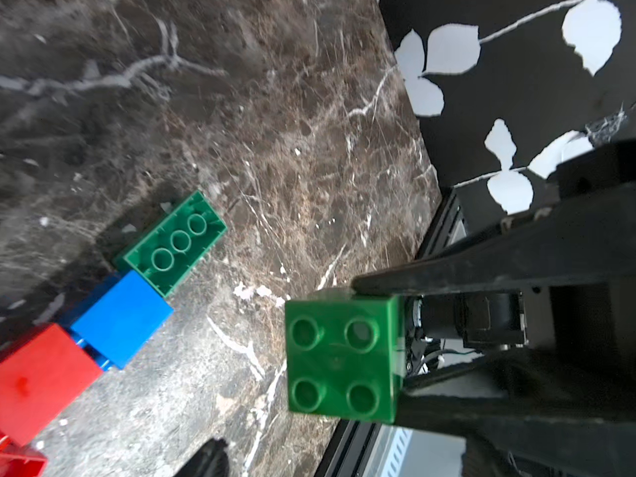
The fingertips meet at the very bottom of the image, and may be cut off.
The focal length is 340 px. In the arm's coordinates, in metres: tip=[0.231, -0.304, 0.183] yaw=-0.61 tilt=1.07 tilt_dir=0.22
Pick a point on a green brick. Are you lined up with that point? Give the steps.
Green brick: at (345, 355)
Where the gripper would land, going straight down: (119, 398)
Gap right in the image ≈ -0.007 m (as if seen from straight overhead; perspective puts the point's pixel right of the landing spot)
Gap up in the image ≈ 0.026 m
Image right, in the arm's axes = (cos(yaw), sin(yaw)) = (cos(-0.61), sin(-0.61)) = (0.820, -0.573)
Image up, in the arm's axes = (-sin(yaw), cos(yaw)) = (0.573, 0.820)
Move = gap right × image right + gap up × image up = -0.007 × (0.820, -0.573) + 0.026 × (0.573, 0.820) = (0.009, 0.025) m
Target = tip + move = (0.231, -0.304) + (0.009, 0.025) = (0.240, -0.279) m
Length of the move = √(0.009² + 0.025²) = 0.027 m
Lined up (within 0.02 m)? 0.027 ≥ 0.02, so no
